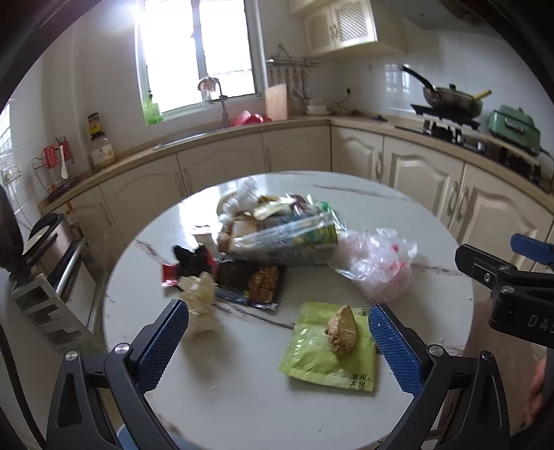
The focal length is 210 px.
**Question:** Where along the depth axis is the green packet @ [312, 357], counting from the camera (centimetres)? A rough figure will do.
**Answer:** approximately 17 cm

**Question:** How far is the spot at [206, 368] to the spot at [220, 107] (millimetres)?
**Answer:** approximately 1490 mm

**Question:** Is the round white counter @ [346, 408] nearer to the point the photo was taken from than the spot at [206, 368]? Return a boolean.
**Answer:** true

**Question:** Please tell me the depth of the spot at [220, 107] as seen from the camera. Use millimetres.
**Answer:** approximately 1221 mm

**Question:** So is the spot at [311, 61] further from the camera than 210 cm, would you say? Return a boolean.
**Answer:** false

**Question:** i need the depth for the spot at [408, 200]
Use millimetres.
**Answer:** approximately 392 mm

